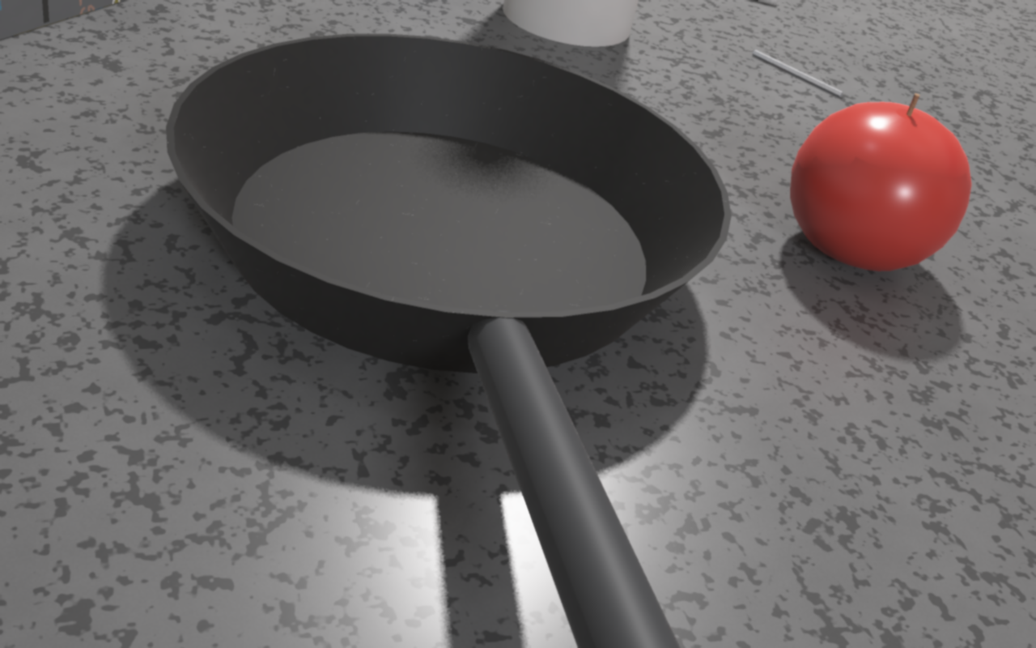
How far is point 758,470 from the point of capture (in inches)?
16.33

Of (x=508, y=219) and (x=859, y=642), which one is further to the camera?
(x=508, y=219)

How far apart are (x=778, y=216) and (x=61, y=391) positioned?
361mm

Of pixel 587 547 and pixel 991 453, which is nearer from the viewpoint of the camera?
pixel 587 547

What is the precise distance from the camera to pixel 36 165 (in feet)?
1.61

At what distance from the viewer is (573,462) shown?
1.010ft

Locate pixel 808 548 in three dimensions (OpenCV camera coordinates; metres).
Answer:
(0.101, 0.078, 0.386)

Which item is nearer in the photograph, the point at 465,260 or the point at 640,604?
the point at 640,604

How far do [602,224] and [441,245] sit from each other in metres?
0.09

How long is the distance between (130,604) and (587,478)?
0.14 metres

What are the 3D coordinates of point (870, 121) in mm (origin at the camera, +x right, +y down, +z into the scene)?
(162, -93, 513)

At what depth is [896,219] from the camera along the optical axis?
0.50 meters

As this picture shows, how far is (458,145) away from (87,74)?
192mm

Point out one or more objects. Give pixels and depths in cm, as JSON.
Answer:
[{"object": "pan", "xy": [463, 228], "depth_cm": 50.7}]

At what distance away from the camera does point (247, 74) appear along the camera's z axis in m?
0.52

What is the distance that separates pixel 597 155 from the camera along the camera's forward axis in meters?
0.56

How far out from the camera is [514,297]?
1.540 feet

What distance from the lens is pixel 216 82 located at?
496 mm
